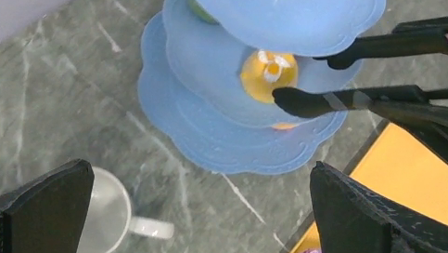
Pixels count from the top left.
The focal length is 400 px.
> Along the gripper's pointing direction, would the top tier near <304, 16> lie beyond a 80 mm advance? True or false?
true
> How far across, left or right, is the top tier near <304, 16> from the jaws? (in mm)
right by 74 mm
